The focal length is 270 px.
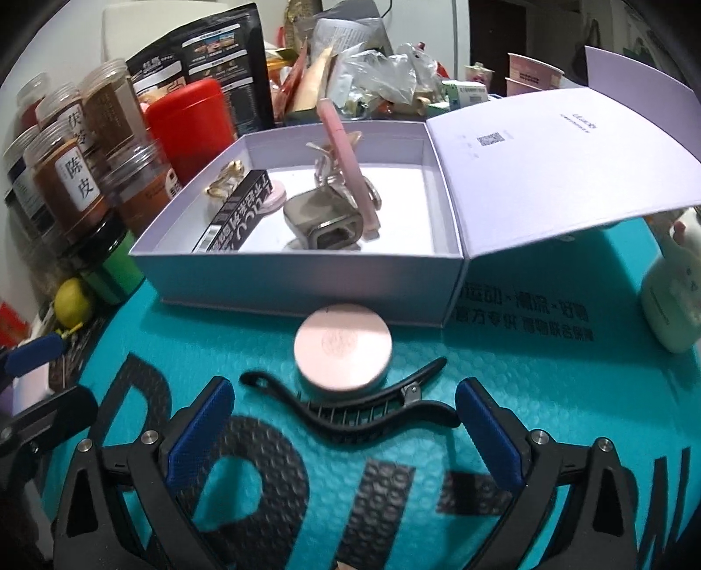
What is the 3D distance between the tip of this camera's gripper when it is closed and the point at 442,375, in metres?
0.053

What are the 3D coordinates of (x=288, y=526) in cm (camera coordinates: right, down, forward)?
(-2.7, 11.1, 9.5)

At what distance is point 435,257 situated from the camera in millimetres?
114

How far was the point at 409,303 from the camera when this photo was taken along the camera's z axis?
142mm

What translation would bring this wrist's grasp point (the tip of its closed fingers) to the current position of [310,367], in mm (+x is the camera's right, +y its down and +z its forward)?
(-18, -4, -2)

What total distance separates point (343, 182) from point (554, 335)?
202 millimetres

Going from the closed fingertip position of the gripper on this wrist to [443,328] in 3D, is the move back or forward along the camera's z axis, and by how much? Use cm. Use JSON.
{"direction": "forward", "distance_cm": 2.5}

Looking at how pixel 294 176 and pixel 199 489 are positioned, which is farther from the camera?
pixel 294 176

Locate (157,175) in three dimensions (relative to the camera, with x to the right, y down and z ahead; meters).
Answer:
(-0.185, -0.123, 0.200)

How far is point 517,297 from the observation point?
16.2cm

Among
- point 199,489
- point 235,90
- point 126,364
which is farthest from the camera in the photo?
point 235,90

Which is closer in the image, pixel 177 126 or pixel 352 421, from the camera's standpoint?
pixel 352 421

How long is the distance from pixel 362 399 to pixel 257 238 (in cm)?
16.7

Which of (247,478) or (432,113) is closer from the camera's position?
(247,478)

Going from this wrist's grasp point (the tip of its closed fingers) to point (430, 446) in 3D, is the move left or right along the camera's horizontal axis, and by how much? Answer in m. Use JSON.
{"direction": "right", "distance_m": 0.041}

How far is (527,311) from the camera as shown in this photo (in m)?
0.154

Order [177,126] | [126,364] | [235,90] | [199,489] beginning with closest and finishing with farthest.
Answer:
[199,489], [126,364], [177,126], [235,90]

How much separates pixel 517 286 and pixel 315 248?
148 mm

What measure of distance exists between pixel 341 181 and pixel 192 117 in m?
0.185

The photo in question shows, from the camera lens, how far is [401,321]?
15.6 cm

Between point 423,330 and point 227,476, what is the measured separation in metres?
0.141

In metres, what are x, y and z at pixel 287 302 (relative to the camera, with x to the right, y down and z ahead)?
(-0.035, 0.002, 0.159)

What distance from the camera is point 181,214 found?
203mm

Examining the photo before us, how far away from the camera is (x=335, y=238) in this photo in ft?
0.620

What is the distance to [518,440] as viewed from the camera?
2.44 inches

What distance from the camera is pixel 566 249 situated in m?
0.187

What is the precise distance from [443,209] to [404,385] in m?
0.110
